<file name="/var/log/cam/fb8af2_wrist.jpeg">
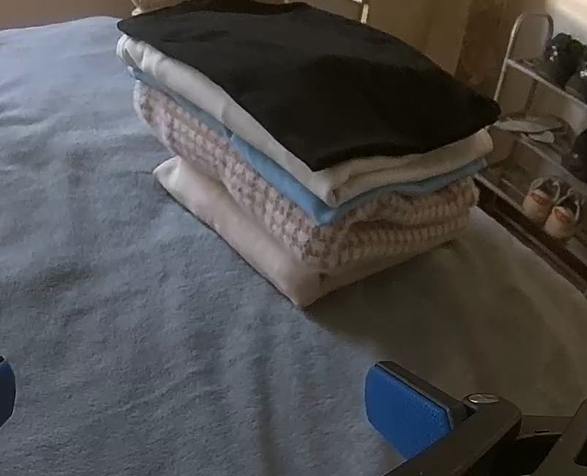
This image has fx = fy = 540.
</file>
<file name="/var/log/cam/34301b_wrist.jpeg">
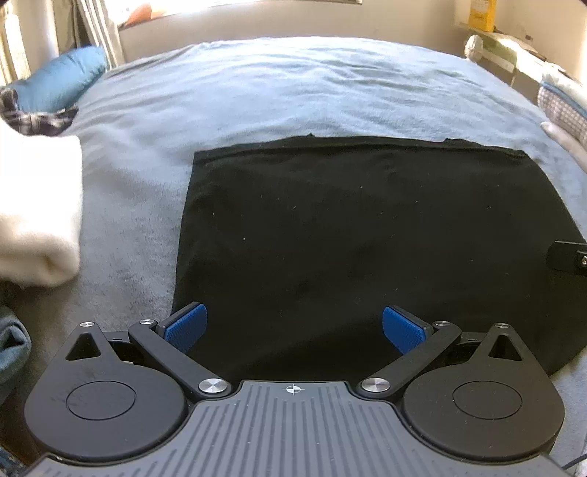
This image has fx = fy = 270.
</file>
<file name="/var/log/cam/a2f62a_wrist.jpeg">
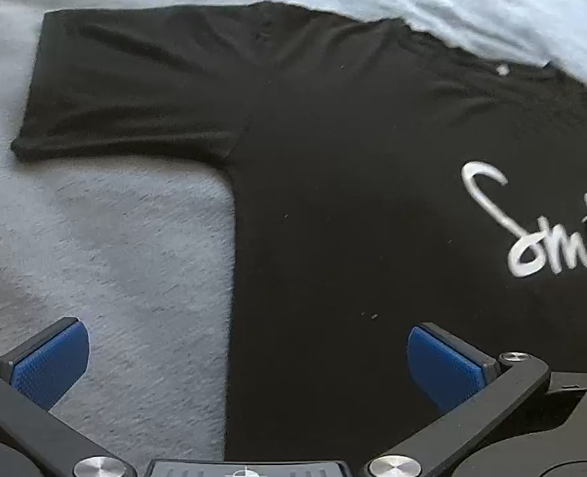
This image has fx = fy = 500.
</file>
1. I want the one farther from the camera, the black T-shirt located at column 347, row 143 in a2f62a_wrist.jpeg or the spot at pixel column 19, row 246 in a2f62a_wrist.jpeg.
the black T-shirt located at column 347, row 143 in a2f62a_wrist.jpeg
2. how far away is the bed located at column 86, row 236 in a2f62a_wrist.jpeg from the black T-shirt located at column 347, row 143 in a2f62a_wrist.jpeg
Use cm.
16.1 cm
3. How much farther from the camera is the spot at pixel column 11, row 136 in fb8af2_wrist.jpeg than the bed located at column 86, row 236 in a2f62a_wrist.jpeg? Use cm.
31.0 cm
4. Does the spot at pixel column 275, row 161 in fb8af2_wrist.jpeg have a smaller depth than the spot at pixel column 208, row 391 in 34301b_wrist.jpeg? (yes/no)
no
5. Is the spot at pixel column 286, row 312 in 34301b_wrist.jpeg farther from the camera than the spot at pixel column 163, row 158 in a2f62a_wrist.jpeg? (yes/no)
no
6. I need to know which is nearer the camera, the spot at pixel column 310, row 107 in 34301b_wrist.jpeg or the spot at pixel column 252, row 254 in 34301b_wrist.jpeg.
the spot at pixel column 252, row 254 in 34301b_wrist.jpeg
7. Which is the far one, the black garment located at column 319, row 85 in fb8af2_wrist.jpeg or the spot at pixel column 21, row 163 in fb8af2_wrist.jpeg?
the spot at pixel column 21, row 163 in fb8af2_wrist.jpeg
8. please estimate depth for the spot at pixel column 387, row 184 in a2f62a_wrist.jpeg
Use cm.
28.3 cm
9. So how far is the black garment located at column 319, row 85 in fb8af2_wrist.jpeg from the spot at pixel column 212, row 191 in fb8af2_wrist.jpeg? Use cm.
15.5 cm
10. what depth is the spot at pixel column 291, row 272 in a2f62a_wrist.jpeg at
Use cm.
23.3 cm
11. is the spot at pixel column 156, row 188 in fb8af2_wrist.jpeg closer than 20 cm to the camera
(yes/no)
no
